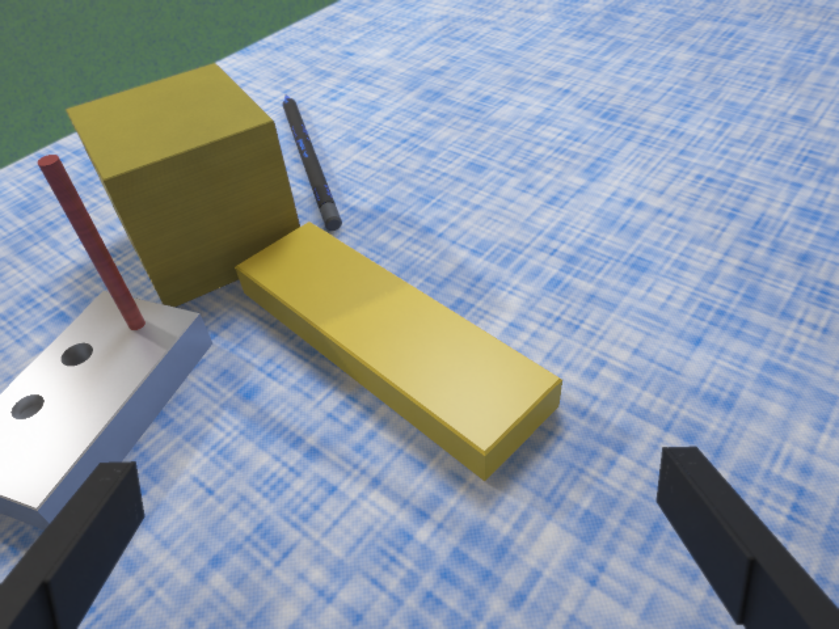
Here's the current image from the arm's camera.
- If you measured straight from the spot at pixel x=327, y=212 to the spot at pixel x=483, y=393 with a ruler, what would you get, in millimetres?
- approximately 119 mm
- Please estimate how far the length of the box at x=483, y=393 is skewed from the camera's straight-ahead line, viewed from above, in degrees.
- approximately 42°
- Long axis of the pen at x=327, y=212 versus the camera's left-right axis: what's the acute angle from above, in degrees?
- approximately 72°
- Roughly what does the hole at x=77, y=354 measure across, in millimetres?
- approximately 10 mm
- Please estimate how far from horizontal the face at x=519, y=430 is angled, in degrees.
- approximately 89°
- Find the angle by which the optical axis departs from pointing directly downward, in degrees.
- approximately 45°
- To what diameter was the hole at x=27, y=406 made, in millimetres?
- approximately 10 mm
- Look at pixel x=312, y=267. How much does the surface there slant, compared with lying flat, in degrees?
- approximately 0°
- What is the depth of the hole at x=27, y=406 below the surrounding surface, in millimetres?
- approximately 5 mm
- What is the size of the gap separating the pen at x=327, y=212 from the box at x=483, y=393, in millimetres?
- approximately 11 mm
